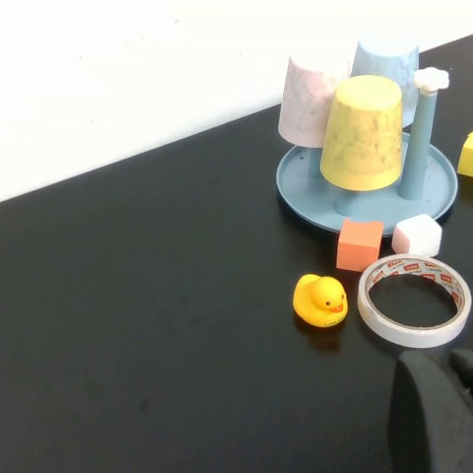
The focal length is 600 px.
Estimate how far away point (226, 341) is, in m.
0.56
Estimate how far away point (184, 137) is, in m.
0.83
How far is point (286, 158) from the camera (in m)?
0.75
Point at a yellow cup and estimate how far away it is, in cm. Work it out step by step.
Pixel: (361, 160)
Edges: (361, 76), (361, 190)
Size in the image = 190 − 76 = 114 px
Actual size ≈ 11.2 cm
Depth = focal length × actual size / size in the image = 600 × 11.2 / 114 = 58.9 cm
